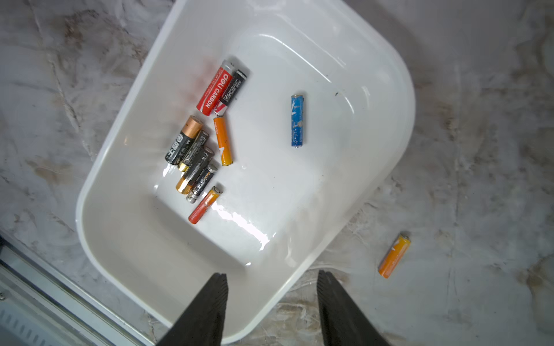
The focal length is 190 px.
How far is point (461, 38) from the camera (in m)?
0.162
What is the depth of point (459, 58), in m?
0.164
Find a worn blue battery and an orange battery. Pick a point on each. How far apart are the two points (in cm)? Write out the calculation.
Worn blue battery: at (297, 100), depth ~ 17.4 cm
Orange battery: at (401, 245), depth ~ 18.6 cm
Difference across the image ~ 16.2 cm
Depth difference = 18.6 - 17.4 = 1.2 cm
Straight-line distance = sqrt(difference across the image**2 + depth difference**2) = sqrt(16.2**2 + 1.2**2) = 16.2 cm
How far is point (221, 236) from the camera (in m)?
0.210
